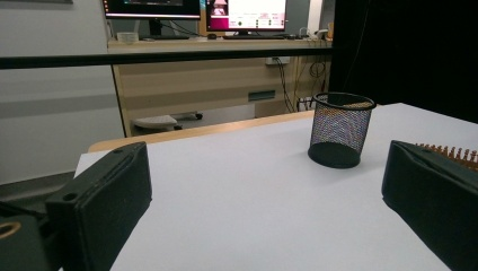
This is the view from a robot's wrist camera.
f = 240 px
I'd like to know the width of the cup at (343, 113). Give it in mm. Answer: Roughly 76 mm.
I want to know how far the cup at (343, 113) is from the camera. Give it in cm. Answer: Roughly 33.7 cm.
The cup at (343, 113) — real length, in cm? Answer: Roughly 12.6 cm.
